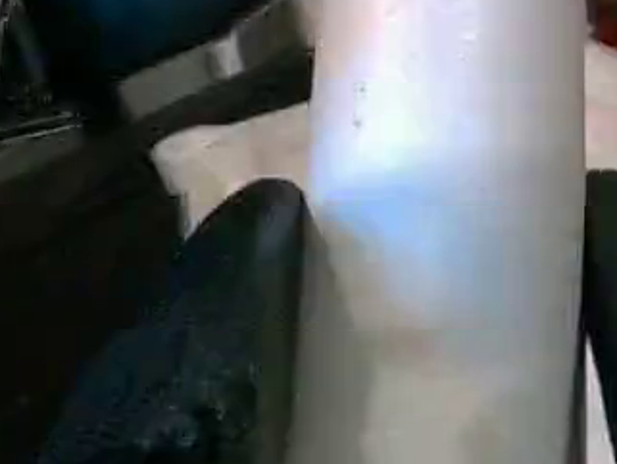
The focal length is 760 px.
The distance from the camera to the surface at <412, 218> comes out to 88 millimeters.
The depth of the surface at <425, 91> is 89 millimeters.
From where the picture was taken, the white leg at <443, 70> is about 89 millimeters away.
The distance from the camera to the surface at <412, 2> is 91 millimeters.
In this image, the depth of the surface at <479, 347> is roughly 86 millimeters.
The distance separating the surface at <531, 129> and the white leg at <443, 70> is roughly 13 millimeters.
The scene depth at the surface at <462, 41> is 89 millimeters.
